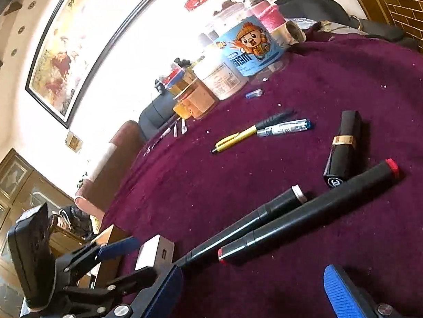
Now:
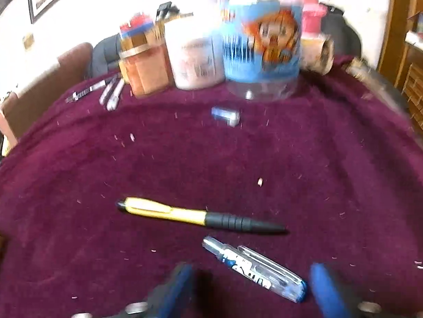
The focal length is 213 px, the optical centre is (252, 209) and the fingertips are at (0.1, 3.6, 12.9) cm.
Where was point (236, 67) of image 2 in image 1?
[246, 69]
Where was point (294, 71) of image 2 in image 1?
[277, 51]
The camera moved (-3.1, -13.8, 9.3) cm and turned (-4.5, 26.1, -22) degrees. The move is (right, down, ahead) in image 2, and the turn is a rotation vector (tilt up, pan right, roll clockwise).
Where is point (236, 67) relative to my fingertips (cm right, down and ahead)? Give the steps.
Match in image 1: (246, 69)
Lens distortion: too large to triangulate
Depth ≈ 21.1 cm
Right of the camera ≈ -1.9 cm
Down from the camera ≈ -16.7 cm
From the fingertips = (right, down, depth) − fingertips = (-1.9, -16.7, 21.1) − (0.1, 3.6, 12.9) = (-2.0, -20.3, 8.2) cm
Between the fingers? no
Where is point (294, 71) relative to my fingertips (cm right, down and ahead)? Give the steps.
Match in image 1: (277, 51)
Lens distortion: too large to triangulate
Depth ≈ 21.8 cm
Right of the camera ≈ 5.2 cm
Down from the camera ≈ -16.9 cm
From the fingertips = (right, down, depth) − fingertips = (5.2, -16.9, 21.8) − (0.1, 3.6, 12.9) = (5.1, -20.5, 8.9) cm
Between the fingers? no
